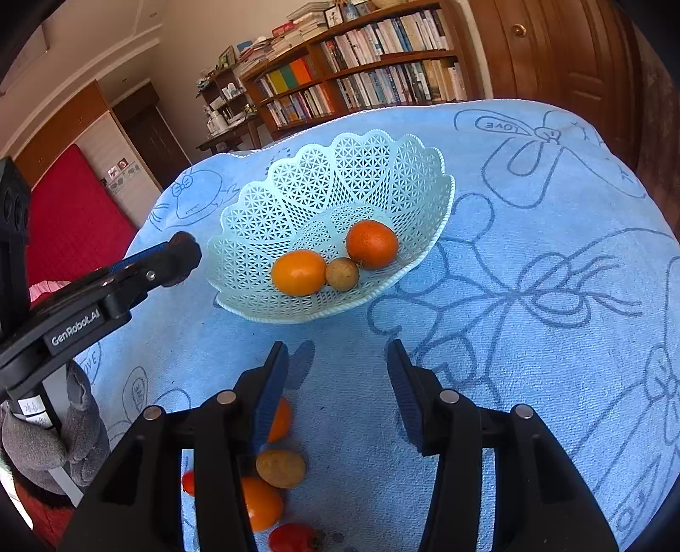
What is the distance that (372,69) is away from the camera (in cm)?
102.7

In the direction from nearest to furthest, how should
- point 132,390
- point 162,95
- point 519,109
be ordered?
point 132,390 < point 519,109 < point 162,95

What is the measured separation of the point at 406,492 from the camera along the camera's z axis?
0.100m

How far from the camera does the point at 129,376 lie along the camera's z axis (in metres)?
0.237

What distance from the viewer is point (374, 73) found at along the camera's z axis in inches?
40.98

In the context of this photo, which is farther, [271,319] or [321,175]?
[321,175]

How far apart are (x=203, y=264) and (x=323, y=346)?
229 mm

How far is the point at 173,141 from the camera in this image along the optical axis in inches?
143.86

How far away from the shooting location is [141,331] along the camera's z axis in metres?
0.281

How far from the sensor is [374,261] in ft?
0.609

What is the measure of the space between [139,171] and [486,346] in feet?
12.665

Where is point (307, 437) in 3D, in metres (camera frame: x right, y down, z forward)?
(-0.019, 0.098, 0.141)

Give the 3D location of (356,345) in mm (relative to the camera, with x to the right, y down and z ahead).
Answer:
(12, 44, 172)

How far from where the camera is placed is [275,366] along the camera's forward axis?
0.327ft

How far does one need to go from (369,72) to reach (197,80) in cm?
220.8

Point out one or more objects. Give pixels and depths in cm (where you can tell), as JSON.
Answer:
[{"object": "red fruit", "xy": [293, 537]}, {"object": "brown-yellow fruit", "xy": [281, 467], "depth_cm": 11.4}, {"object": "orange fruit", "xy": [281, 418]}, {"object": "blue towel", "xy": [531, 340], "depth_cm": 12.4}, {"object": "small yellow-brown fruit", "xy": [342, 274], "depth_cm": 18.9}]

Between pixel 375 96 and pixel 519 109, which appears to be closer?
pixel 519 109

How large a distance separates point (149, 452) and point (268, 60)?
1.943 meters
